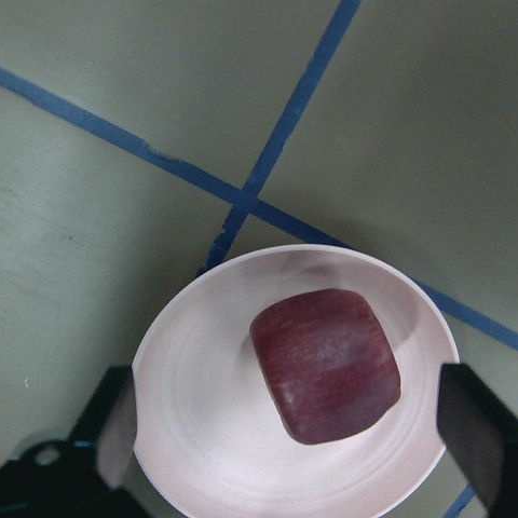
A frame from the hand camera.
Q1. Current distance from fingertips to the wide pale pink plate at (214, 448) in cm?
A1. 19.2

Q2. In the approach direction, what's the distance between the fingertips and the dark red apple at (322, 348) in cm?
A2. 7.9

Q3. Compute the lateral displacement of the dark red apple at (322, 348) from the center of the fingertips. [cm]
A3. 2.2 to the right

